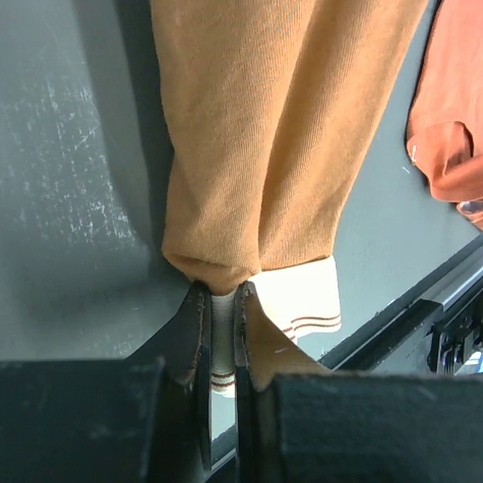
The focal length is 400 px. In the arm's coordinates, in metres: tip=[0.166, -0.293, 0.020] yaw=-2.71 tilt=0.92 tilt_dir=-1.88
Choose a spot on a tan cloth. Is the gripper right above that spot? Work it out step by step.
Tan cloth: pixel (279, 81)
Where the gripper would land: (203, 282)
Offset right in the image ≈ 0.002 m
Offset up in the image ≈ 0.071 m
Image right, in the arm's axes = (cos(yaw), sin(yaw)) = (cos(-2.71), sin(-2.71)) = (-0.908, -0.418)
Image up, in the arm's axes = (-sin(yaw), cos(yaw)) = (0.418, -0.908)
Move = offset right × image right + offset up × image up = 0.002 × (-0.908, -0.418) + 0.071 × (0.418, -0.908) = (0.028, -0.065) m
Target = tip + move = (0.166, -0.293) + (0.028, -0.065) = (0.194, -0.358) m
Distance to move = √(0.028² + (-0.065)²) = 0.071 m
Lined up (within 0.02 m)? 0.071 ≥ 0.02, so no
